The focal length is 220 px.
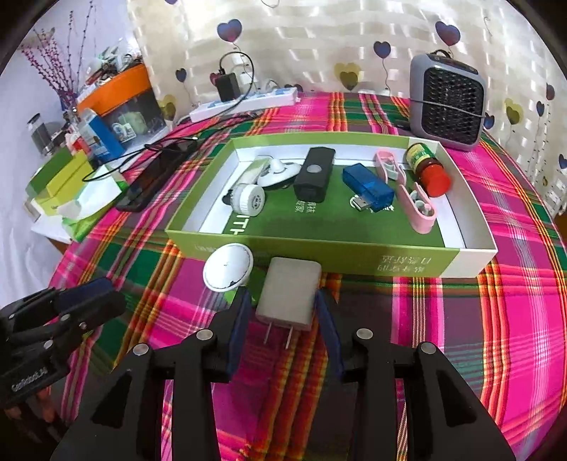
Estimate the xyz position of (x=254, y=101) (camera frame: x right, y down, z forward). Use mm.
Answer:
(-57, -284, 392)

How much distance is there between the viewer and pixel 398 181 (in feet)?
0.595

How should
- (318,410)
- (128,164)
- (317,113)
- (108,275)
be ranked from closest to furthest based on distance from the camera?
(318,410) → (108,275) → (317,113) → (128,164)

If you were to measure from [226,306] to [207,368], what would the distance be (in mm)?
82

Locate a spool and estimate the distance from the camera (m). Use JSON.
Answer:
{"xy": [228, 266], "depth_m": 0.125}

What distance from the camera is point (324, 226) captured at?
0.559ft

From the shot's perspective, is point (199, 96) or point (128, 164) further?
point (199, 96)

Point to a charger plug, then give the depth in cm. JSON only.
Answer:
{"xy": [288, 294], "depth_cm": 11.2}

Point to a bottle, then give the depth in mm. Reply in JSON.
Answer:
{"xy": [427, 168], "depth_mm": 160}

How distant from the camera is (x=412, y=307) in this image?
0.118 meters

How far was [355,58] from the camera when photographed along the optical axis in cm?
34.3

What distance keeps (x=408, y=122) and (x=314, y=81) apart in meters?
0.273

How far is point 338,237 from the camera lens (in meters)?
0.162

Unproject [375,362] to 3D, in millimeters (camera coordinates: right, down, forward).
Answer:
(32, 42, 60)

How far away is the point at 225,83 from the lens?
0.381m

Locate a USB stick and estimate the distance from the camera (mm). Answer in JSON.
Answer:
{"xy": [368, 189], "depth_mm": 167}

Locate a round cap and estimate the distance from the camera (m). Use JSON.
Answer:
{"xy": [250, 199], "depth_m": 0.173}

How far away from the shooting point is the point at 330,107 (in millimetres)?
356

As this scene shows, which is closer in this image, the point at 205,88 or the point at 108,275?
the point at 108,275

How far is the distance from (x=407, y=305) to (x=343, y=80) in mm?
500

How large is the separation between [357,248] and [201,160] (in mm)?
258

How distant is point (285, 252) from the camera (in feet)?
0.438

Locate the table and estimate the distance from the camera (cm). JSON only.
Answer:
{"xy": [460, 319], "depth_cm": 10.2}
